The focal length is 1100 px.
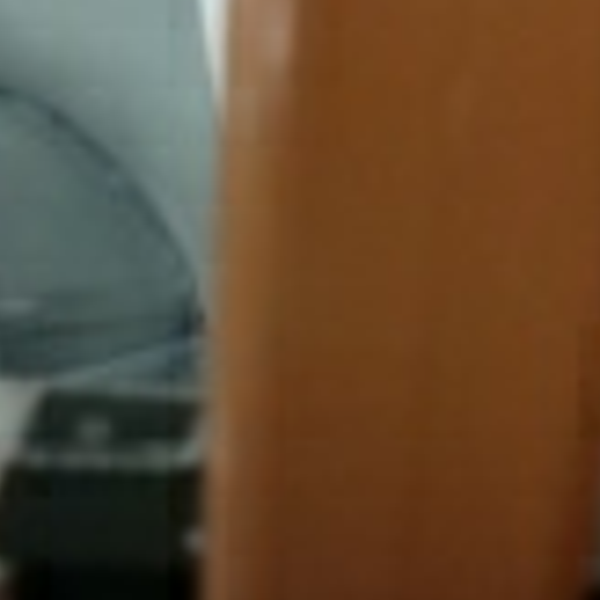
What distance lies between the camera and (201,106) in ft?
0.74

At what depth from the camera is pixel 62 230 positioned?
0.24 metres

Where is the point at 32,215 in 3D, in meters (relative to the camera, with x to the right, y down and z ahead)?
(-0.058, -0.018, 0.243)

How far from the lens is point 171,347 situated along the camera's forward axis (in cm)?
23.3

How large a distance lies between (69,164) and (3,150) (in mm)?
16

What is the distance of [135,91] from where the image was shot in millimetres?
244

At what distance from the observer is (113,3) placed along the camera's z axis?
24.6 cm

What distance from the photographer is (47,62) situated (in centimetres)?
26.9

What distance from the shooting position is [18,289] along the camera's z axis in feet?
0.75

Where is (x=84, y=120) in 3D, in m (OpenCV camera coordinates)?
(-0.051, -0.042, 0.261)

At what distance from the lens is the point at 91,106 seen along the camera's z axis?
0.26 metres

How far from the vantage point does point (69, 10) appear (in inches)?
10.22

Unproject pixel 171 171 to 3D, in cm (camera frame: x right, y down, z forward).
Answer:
(-2.7, -2.7, 23.8)
